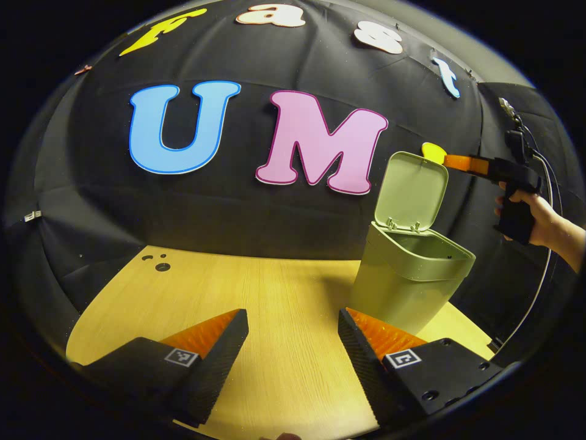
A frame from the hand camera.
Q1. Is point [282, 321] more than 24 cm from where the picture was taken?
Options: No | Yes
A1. Yes

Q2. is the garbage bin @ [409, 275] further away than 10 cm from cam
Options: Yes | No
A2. Yes

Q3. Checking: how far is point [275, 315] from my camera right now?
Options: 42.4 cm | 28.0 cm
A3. 42.4 cm

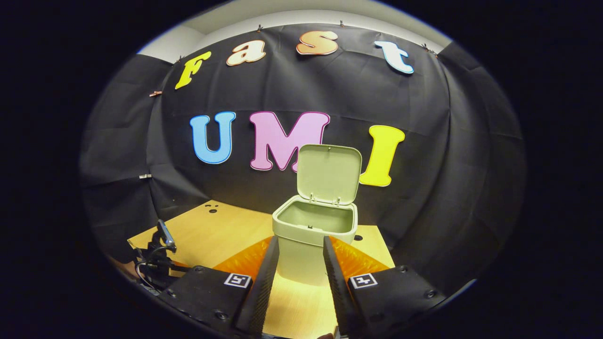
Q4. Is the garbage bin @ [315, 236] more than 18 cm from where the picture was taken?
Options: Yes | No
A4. Yes

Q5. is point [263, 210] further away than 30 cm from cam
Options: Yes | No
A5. Yes

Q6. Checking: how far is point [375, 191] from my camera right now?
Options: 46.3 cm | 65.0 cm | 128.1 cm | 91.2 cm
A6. 65.0 cm

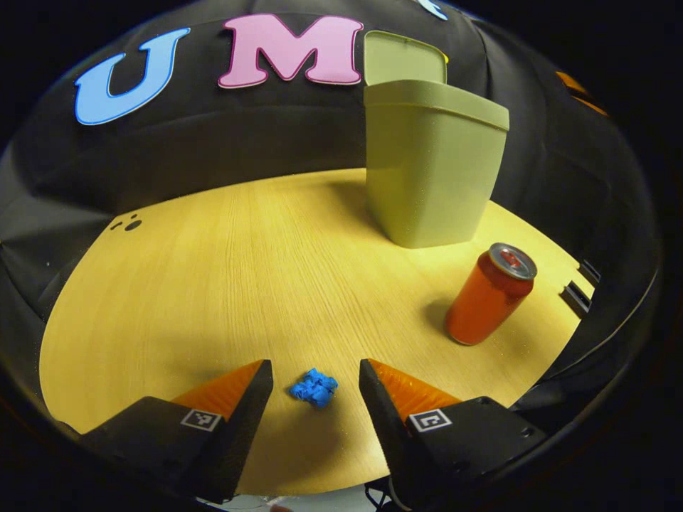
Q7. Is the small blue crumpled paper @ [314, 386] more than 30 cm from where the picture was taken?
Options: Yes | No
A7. No

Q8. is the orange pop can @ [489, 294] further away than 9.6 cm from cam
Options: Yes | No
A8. Yes

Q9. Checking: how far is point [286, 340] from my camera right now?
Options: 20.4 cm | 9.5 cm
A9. 20.4 cm

